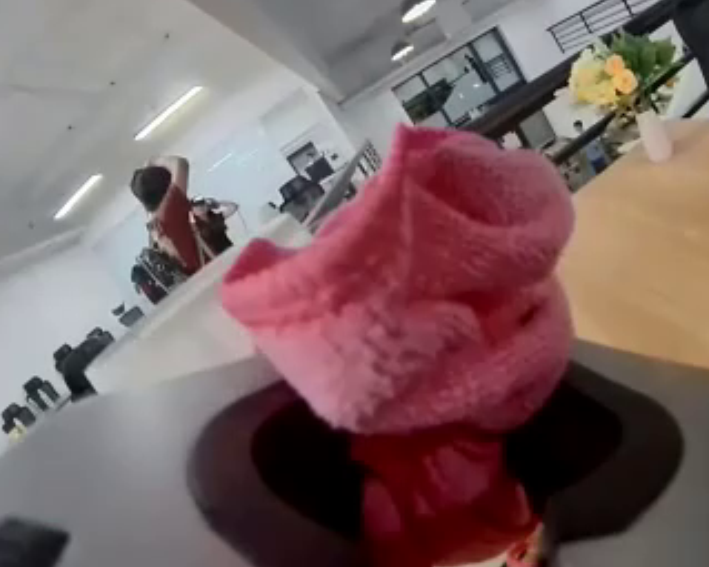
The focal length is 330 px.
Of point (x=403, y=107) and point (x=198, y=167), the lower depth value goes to point (x=198, y=167).
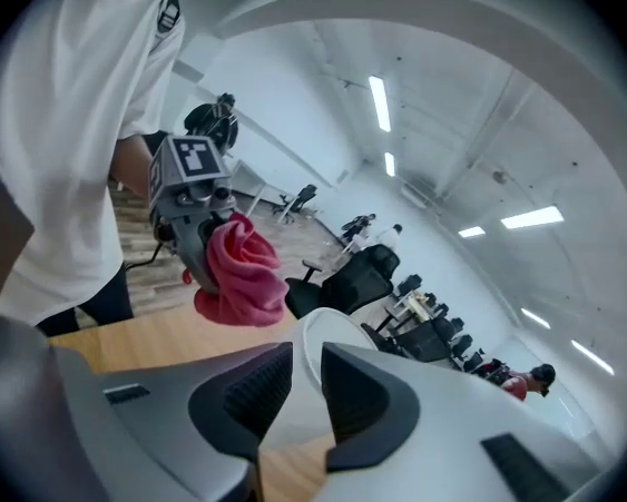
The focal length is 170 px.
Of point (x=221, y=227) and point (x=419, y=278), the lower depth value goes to point (x=221, y=227).
